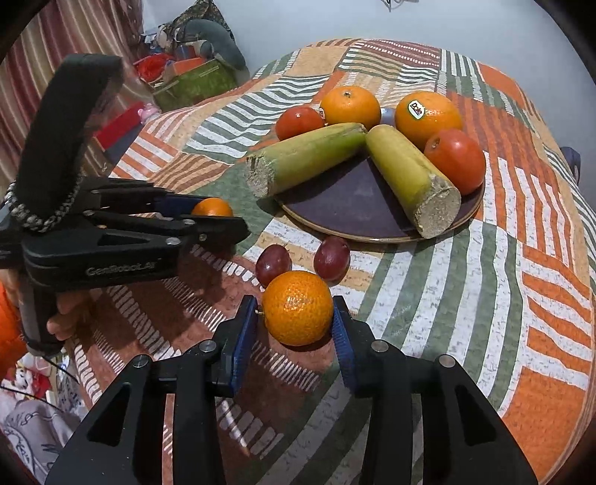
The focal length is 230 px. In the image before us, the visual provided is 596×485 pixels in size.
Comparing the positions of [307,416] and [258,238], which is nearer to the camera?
[307,416]

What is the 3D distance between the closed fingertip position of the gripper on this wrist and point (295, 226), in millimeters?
63

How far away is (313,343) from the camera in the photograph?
0.368 feet

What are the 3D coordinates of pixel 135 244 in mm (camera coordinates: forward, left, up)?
(83, 67, 2)

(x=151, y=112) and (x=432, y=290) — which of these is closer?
(x=432, y=290)

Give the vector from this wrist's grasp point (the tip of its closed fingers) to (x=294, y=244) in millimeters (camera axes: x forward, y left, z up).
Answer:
(27, -1, 39)

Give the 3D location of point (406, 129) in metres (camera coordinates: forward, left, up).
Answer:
(0.161, -0.099, 0.101)

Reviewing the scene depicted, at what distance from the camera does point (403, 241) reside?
124 millimetres

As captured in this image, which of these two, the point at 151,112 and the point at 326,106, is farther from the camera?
the point at 151,112

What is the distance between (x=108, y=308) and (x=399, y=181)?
0.232 meters

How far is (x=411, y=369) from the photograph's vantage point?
0.217 ft

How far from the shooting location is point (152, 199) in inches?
5.85

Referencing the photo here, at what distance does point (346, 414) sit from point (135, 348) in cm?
13.9

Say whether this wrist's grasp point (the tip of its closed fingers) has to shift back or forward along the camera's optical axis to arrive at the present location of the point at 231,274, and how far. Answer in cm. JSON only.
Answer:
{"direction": "forward", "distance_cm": 2.1}

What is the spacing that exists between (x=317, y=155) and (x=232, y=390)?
154mm

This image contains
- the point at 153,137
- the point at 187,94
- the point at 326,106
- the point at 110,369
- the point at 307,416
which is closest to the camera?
the point at 307,416

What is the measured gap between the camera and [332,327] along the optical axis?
105mm

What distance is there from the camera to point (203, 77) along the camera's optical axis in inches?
43.01

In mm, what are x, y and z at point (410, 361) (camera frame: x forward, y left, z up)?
(70, -45, -42)

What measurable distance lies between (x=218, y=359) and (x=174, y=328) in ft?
0.254

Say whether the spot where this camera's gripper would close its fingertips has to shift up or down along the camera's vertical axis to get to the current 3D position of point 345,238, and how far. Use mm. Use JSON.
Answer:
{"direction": "up", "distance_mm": 42}

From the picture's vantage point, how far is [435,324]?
3.86 inches

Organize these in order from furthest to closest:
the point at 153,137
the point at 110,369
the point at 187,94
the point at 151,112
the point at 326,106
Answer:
the point at 187,94 → the point at 151,112 → the point at 153,137 → the point at 326,106 → the point at 110,369

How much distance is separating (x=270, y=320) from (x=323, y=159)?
0.121 meters

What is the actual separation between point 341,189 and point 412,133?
82 millimetres

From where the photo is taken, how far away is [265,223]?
0.562 ft

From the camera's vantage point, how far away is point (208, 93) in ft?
3.846
